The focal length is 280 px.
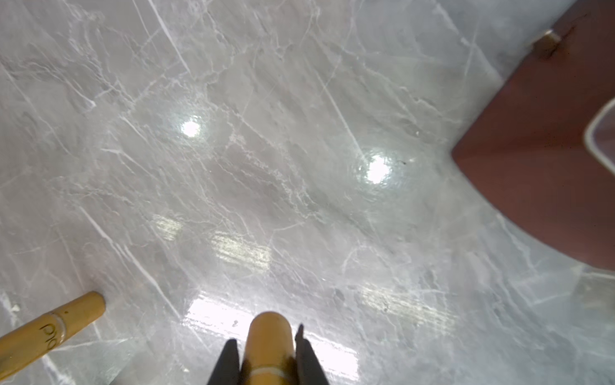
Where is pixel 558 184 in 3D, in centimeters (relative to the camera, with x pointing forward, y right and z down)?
(12.1, 9.3, -0.3)

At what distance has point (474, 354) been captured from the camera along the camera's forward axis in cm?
17.1

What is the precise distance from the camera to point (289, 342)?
0.096 meters

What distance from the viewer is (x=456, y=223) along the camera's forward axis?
0.167m

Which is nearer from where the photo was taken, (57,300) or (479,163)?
(479,163)

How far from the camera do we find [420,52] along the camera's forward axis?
0.536 feet

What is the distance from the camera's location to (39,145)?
0.561 feet

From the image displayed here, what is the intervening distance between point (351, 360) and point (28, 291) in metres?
0.229

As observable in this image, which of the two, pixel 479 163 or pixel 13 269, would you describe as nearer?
pixel 479 163

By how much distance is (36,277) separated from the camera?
17.6 cm

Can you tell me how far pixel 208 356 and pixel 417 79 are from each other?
0.201 metres

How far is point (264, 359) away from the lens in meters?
0.084

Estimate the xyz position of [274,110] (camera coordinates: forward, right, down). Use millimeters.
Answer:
(167, -21, -45)

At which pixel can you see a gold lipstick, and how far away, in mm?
[267,365], 82 mm

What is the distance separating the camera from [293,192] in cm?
16.9

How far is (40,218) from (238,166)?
0.490ft

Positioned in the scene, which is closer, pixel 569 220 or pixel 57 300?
pixel 569 220

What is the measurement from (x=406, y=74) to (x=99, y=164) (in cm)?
19.8
